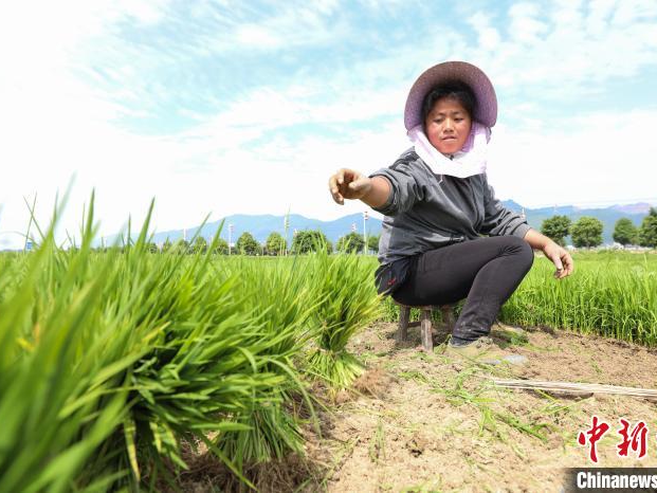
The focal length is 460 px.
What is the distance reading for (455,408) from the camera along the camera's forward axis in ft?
6.11

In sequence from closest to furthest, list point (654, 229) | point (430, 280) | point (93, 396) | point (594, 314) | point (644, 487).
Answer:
point (93, 396)
point (644, 487)
point (430, 280)
point (594, 314)
point (654, 229)

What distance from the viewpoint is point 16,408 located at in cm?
48

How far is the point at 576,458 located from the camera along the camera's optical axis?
5.26ft

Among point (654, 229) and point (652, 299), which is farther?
point (654, 229)

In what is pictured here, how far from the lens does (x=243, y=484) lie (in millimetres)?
1226

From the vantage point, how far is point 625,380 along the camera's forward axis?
246 centimetres

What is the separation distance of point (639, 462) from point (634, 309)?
2.03 metres

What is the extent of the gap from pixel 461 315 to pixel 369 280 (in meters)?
0.97

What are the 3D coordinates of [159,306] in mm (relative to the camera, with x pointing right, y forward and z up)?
(-361, 982, -128)

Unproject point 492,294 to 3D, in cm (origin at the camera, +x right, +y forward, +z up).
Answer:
(100, 274, -29)

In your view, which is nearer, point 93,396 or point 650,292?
point 93,396

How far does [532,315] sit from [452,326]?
0.80 meters

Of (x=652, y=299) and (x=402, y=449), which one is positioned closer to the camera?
(x=402, y=449)

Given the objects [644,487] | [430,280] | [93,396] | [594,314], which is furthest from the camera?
[594,314]

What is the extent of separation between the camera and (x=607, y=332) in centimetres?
350

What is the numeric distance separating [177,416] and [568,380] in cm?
220

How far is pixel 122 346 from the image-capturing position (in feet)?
2.67

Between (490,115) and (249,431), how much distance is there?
2.61 m

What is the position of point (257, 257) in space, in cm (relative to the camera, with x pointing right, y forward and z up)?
(-33, 212, -5)

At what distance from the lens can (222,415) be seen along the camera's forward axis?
1.20 metres

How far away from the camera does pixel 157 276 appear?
3.39 feet

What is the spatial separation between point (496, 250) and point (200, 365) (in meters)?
2.27
